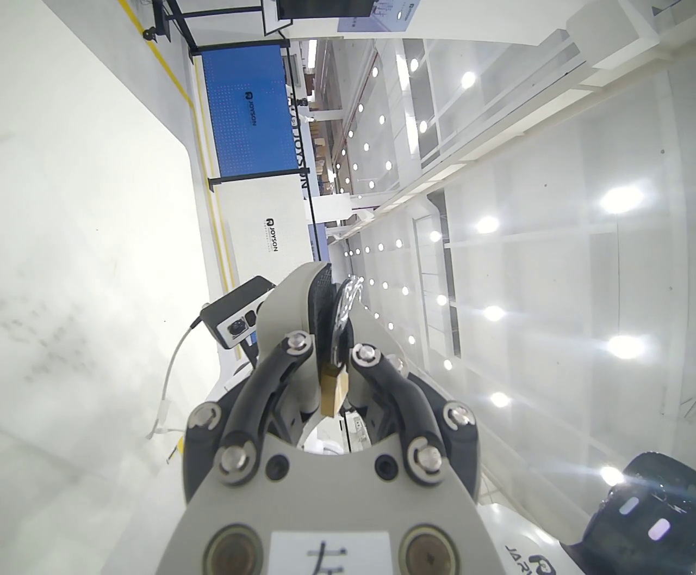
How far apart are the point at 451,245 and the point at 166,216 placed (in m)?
7.154

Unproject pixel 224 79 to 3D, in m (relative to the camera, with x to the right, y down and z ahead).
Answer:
(-1.200, -2.186, 2.636)

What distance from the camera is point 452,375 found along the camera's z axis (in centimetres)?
738.0

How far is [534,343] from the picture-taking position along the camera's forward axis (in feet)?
17.446

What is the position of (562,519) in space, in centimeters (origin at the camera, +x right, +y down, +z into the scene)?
(497.2, 514.8, 513.6)

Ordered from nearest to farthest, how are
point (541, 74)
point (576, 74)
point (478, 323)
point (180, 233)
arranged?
point (180, 233), point (576, 74), point (541, 74), point (478, 323)

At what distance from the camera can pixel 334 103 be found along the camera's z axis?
8088 millimetres

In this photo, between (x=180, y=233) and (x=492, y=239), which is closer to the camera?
(x=180, y=233)

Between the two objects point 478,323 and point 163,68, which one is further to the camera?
point 478,323

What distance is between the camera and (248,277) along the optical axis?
2.978 metres

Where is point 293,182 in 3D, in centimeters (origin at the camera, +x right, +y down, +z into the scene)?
(-50.5, -117.9, 292.2)

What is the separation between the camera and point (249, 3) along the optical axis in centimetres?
209.5

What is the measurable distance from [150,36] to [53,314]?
244.4cm

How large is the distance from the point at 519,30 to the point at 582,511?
8.488 m

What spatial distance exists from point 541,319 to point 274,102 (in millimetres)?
5976

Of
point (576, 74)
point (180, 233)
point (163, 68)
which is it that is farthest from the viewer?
point (576, 74)

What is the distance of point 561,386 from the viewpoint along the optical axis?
16.322 ft

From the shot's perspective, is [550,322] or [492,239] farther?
[492,239]

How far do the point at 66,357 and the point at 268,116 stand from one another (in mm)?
3223

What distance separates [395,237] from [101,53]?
7717 mm

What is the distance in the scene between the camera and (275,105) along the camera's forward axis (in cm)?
277.2

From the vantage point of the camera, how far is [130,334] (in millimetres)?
341

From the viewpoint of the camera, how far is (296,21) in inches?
92.67
